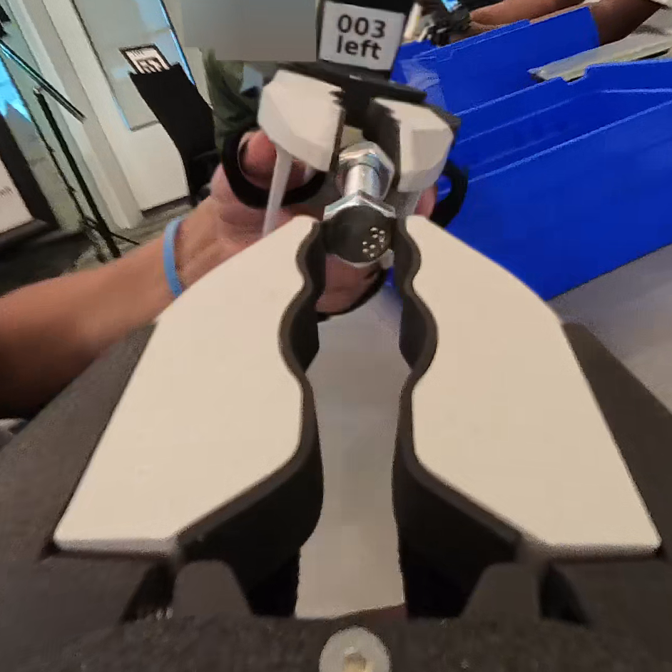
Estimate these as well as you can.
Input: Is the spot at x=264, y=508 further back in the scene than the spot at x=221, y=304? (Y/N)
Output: N.
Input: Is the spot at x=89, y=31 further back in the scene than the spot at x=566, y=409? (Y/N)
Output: Y.
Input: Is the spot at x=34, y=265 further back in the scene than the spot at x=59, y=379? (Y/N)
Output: Y.
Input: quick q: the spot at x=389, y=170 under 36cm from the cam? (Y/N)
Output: Y.
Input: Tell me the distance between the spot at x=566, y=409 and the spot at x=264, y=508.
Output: 4.2cm.
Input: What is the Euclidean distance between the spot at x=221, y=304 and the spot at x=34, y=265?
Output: 468.8cm.
